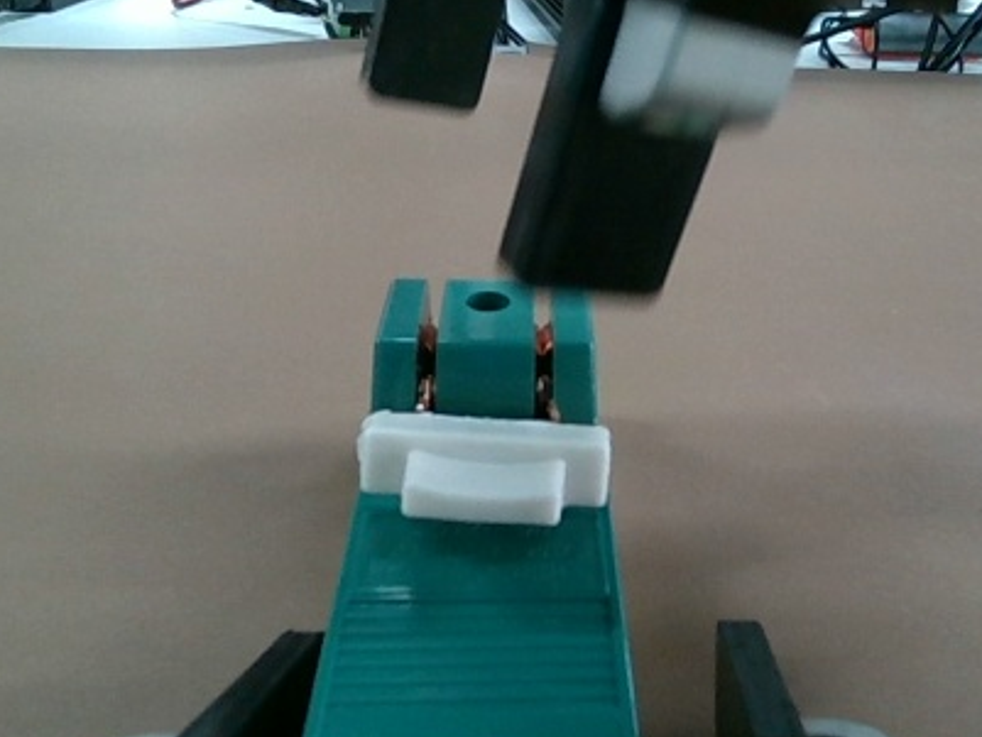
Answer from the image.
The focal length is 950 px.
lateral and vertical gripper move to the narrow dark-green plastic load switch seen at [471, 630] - 0.00 meters left / 0.02 meters up
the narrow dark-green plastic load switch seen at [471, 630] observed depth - 0.13 meters
